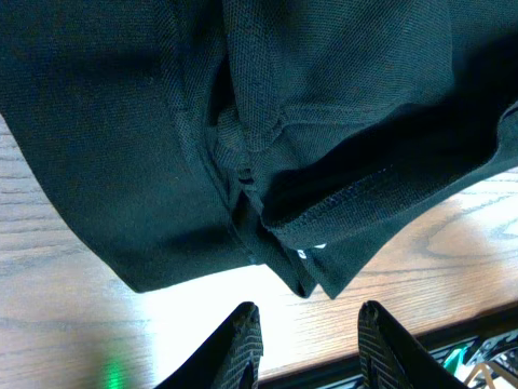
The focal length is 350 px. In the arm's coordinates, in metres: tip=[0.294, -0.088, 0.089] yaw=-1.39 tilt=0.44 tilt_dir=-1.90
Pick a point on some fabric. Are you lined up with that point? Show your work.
Fabric: at (246, 131)
Where the gripper would land: (240, 169)
Gap right in the image ≈ 0.004 m
Gap up in the image ≈ 0.021 m
Image right, in the arm's axes = (cos(yaw), sin(yaw)) = (cos(-1.39), sin(-1.39)) = (0.180, -0.984)
Image up, in the arm's axes = (-sin(yaw), cos(yaw)) = (0.984, 0.180)
Move = gap right × image right + gap up × image up = 0.004 × (0.180, -0.984) + 0.021 × (0.984, 0.180) = (0.021, 0.000) m
New position = tip + move = (0.294, -0.088) + (0.021, 0.000) = (0.315, -0.088) m
Length of the move = √(0.021² + 0.000²) = 0.021 m
Lined up (within 0.02 m)? 0.021 ≥ 0.02, so no
